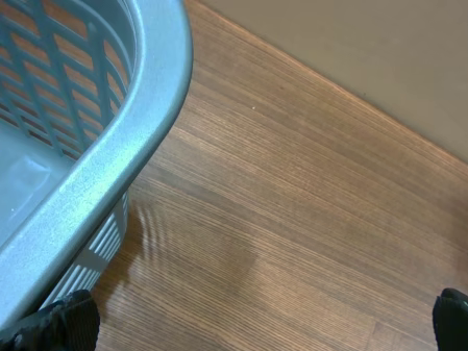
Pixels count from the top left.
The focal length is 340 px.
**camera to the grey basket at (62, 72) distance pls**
roughly 211 millimetres

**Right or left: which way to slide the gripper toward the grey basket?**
left

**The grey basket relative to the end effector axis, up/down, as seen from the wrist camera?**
up: 45 millimetres

